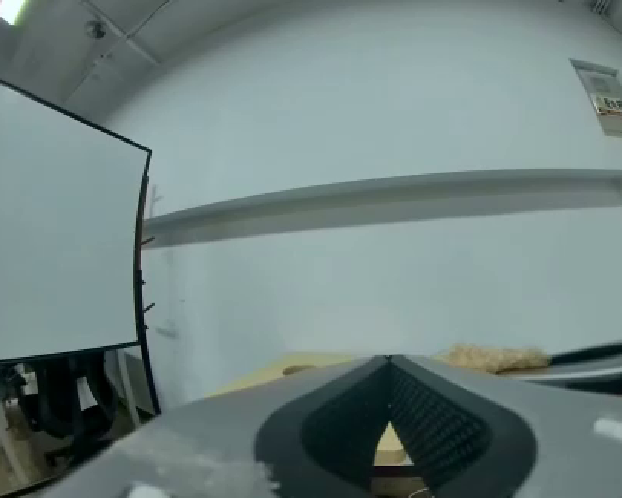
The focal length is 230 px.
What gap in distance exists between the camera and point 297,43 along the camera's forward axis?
3.658 feet

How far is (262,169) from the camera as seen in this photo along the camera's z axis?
1065 millimetres

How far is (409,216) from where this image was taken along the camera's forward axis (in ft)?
3.009

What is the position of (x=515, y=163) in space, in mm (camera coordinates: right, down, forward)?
(772, -340, 627)

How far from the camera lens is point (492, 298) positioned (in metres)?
0.739

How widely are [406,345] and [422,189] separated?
684 mm

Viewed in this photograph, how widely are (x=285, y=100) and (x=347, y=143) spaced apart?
0.449m

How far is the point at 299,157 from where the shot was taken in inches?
39.22

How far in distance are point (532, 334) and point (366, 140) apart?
3.587 feet

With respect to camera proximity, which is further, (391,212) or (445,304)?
(391,212)

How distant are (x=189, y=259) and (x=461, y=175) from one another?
151.7 cm

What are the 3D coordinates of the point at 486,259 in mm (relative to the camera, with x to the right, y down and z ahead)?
(710, 53, 765)

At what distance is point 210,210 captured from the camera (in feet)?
4.161

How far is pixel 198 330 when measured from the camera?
1343 mm

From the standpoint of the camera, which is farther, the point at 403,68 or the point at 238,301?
the point at 238,301

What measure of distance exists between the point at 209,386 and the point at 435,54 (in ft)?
7.173

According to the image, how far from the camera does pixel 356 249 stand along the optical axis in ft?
3.297

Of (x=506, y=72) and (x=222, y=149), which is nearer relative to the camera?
(x=506, y=72)

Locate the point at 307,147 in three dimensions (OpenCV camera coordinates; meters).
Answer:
(-0.031, -0.445, 0.987)

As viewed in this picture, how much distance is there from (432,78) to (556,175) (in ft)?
2.363

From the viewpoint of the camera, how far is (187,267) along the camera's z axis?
1.405 metres
